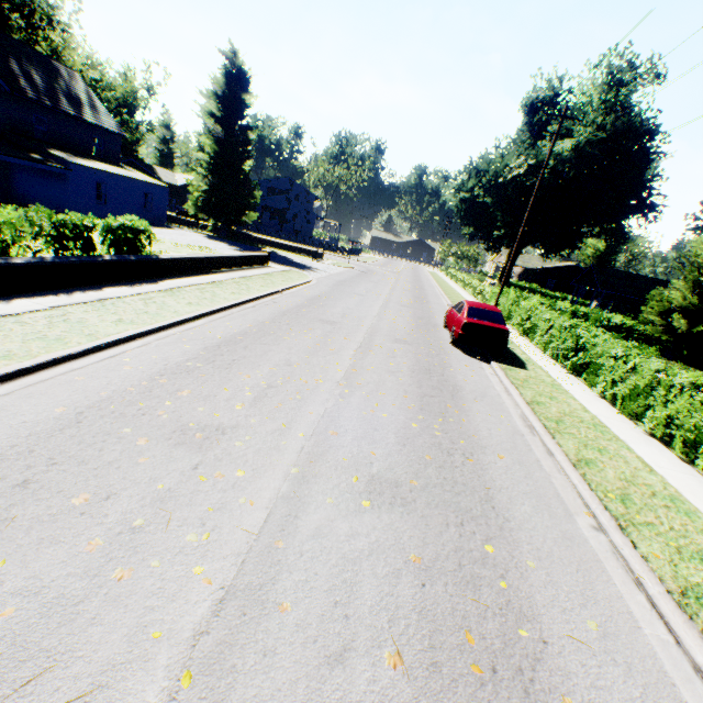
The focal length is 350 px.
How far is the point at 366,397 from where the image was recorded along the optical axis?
729 cm

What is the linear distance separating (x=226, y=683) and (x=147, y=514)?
1741mm

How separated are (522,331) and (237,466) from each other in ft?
58.1

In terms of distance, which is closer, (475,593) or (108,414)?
(475,593)

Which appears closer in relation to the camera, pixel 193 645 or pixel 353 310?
pixel 193 645

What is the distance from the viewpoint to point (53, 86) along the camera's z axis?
2778cm

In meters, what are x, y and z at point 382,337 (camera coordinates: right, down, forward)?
(1.08, -0.47, 12.15)

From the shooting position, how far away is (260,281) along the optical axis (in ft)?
53.8

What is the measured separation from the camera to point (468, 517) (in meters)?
4.54

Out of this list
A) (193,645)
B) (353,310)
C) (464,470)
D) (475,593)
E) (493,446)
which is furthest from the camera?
(353,310)

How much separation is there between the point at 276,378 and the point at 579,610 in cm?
566

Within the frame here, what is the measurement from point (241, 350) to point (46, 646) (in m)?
6.11

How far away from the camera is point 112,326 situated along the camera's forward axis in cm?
750

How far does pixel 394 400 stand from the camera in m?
7.46

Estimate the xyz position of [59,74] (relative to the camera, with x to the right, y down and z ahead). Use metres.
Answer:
(-24.59, -23.39, 29.64)

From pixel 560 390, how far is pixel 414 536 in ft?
28.5

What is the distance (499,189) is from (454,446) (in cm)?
3547

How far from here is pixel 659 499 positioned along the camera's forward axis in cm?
586

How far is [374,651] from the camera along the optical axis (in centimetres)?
280

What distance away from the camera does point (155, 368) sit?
6.43 metres

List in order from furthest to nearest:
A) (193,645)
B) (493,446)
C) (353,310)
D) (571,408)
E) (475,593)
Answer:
(353,310), (571,408), (493,446), (475,593), (193,645)

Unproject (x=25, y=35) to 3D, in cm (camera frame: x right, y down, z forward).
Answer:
(-3040, -2948, 3281)

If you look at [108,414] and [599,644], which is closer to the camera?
[599,644]
